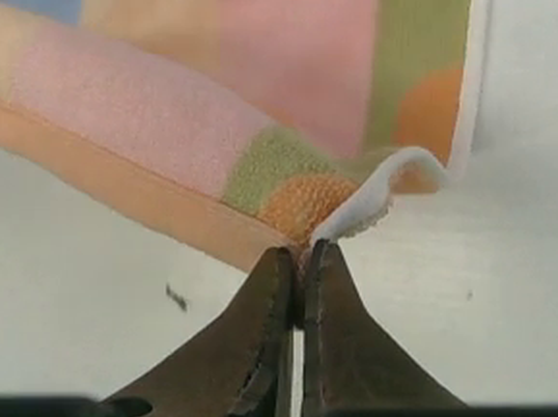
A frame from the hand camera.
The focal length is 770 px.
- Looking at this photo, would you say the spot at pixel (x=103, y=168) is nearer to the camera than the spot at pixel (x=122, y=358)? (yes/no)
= Yes
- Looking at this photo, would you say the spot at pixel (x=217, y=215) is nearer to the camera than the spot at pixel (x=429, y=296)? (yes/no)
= Yes
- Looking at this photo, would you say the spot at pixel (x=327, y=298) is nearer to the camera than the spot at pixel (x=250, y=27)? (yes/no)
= Yes
